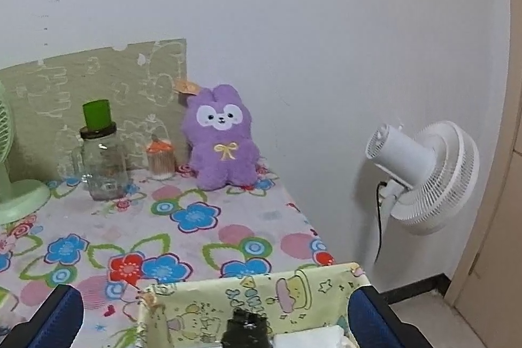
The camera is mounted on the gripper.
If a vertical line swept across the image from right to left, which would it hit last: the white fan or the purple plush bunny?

the purple plush bunny

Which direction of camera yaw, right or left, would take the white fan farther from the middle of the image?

left

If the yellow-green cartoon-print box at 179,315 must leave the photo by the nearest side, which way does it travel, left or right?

left

